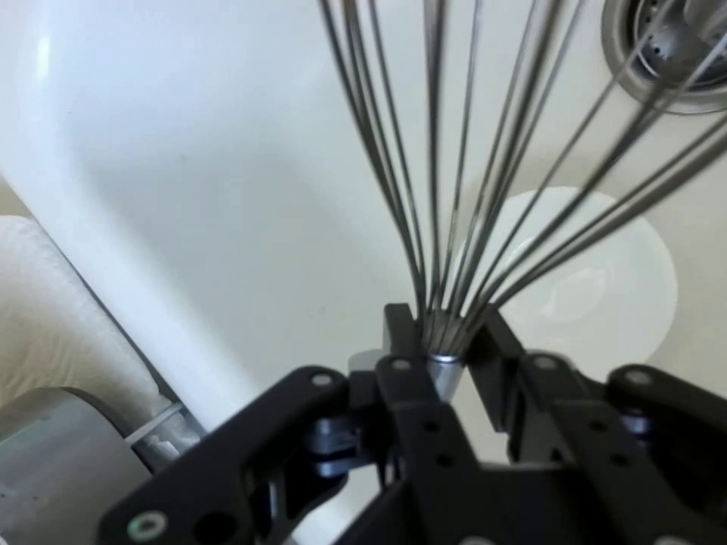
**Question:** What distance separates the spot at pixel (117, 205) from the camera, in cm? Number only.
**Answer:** 29.3

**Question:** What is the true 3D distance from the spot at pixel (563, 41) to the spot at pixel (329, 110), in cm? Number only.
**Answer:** 16.6

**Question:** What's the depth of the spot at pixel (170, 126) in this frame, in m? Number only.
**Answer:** 0.344

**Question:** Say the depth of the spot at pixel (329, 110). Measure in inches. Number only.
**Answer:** 16.5

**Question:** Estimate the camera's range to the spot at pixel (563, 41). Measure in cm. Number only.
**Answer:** 36.7

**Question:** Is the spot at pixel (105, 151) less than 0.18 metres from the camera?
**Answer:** No.

